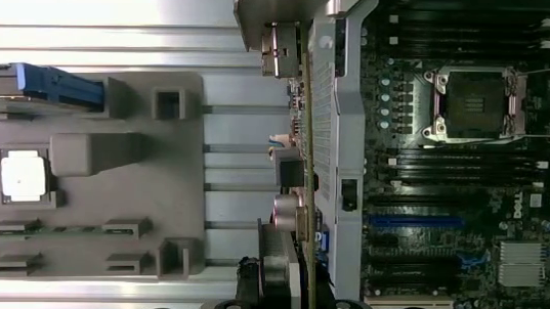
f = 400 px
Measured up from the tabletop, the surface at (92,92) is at 0.061m.
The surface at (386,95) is 0.021m above the tabletop.
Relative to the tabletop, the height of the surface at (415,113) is 0.015m.
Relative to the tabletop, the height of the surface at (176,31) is 0.000m.
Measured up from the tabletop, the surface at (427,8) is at 0.021m.
